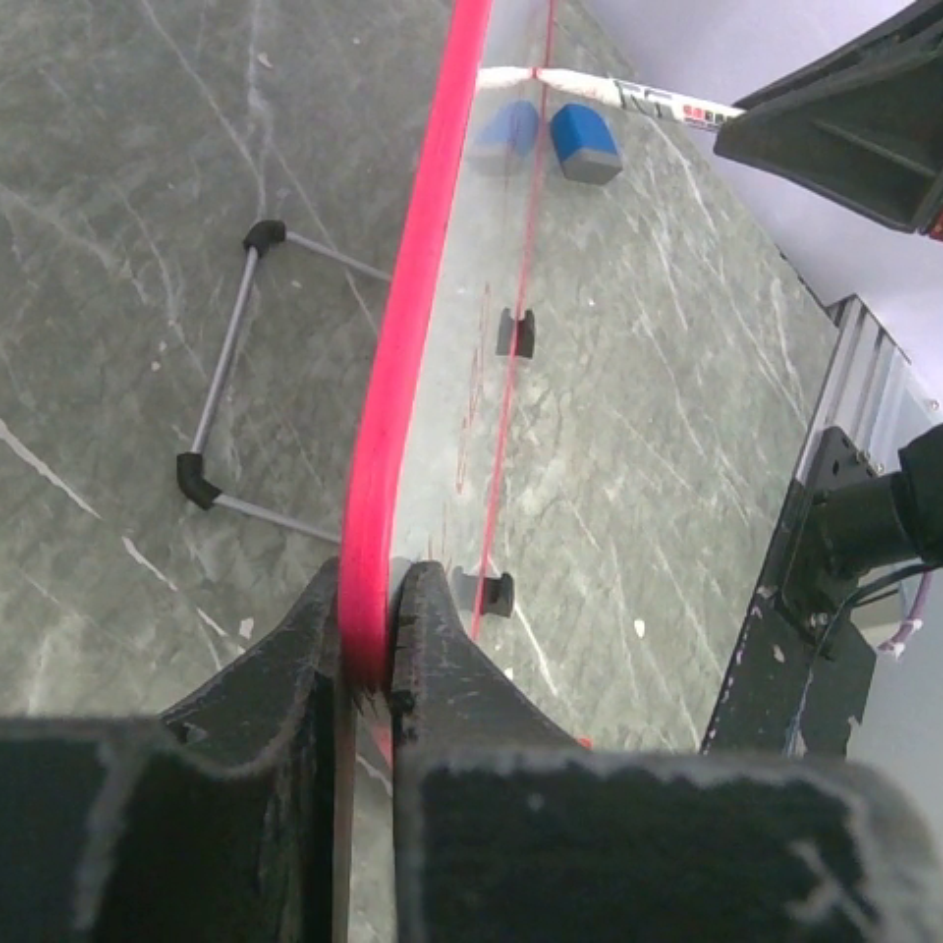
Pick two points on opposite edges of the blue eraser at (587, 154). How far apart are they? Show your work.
Physical span ≈ 5.6 cm
Edge pixels: (571, 105), (597, 183)
Apparent span = sqrt((597 - 571)^2 + (183 - 105)^2) = 82 px
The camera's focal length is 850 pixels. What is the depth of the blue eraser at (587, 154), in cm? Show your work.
Distance = focal length * physical span / apparent span = 850 * 5.6 / 82 = 58.0 cm
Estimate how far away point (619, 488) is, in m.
0.520
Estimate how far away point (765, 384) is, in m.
0.657
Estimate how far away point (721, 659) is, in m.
0.527
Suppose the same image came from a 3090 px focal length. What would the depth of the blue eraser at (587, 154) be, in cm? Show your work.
Distance = focal length * physical span / apparent span = 3090 * 5.6 / 82 = 211.0 cm
